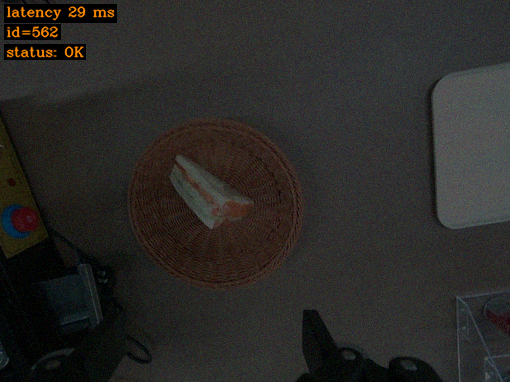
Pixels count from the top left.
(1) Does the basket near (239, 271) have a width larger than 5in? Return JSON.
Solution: {"result": true}
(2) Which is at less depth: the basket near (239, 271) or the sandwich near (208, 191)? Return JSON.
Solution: {"result": "sandwich"}
